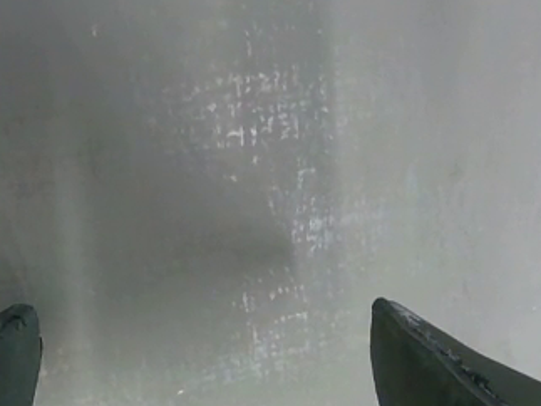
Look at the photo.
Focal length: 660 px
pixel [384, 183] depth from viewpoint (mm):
175
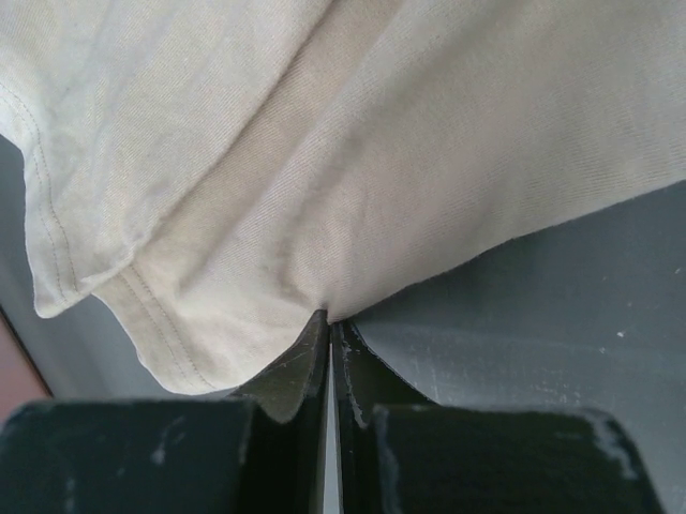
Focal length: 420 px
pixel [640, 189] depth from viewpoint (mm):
83
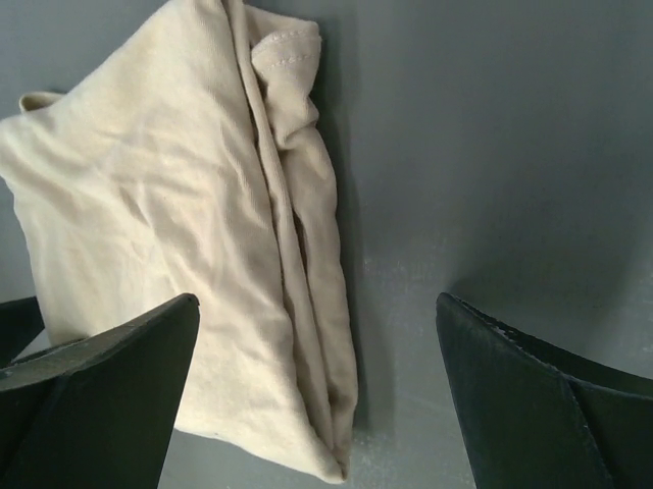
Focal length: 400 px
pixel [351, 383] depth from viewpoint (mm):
179
